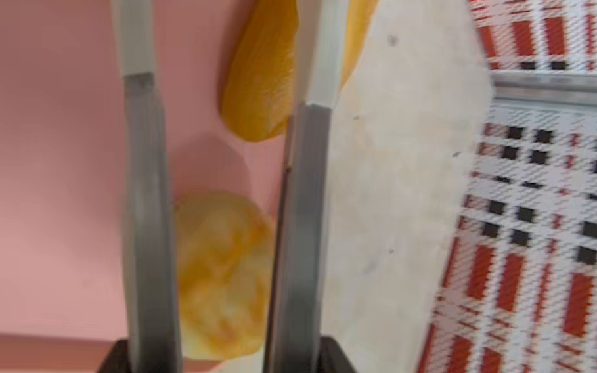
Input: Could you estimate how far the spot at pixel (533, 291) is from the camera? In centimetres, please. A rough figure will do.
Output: 62 centimeters
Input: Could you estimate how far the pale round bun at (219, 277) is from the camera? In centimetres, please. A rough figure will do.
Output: 20 centimeters
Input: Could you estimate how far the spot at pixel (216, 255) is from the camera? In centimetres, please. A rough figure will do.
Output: 20 centimeters
